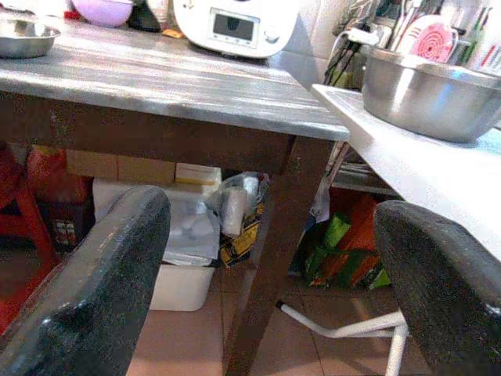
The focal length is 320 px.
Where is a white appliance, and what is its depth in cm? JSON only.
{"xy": [243, 27], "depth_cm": 71.4}
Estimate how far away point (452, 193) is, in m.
0.324
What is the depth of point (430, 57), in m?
0.702
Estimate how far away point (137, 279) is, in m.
0.074
